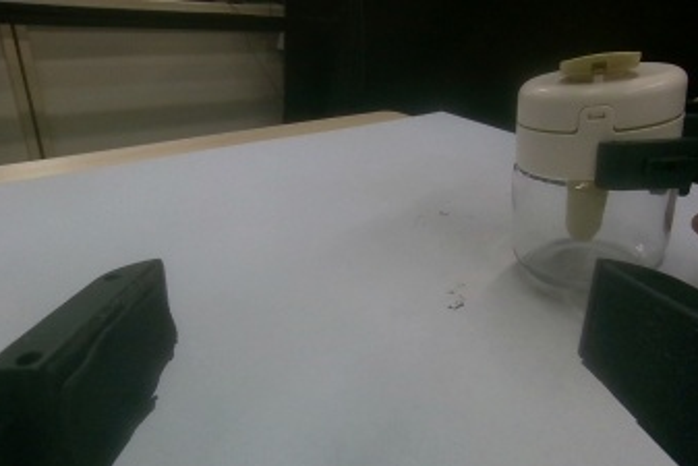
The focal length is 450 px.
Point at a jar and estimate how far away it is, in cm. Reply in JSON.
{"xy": [612, 98], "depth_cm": 21.5}
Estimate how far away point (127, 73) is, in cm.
144.4
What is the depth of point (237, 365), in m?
0.205
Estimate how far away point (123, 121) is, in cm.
150.6
